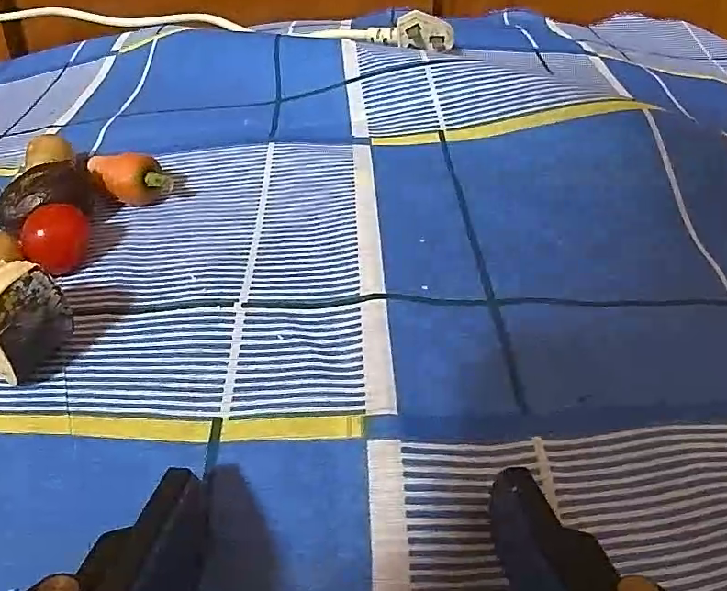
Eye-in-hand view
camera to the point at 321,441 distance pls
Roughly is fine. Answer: about 132 millimeters
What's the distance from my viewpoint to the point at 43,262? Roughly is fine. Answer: about 174 millimeters
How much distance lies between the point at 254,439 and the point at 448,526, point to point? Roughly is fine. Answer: about 51 millimeters
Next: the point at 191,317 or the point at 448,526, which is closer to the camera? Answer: the point at 448,526
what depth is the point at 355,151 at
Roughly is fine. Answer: about 243 millimeters
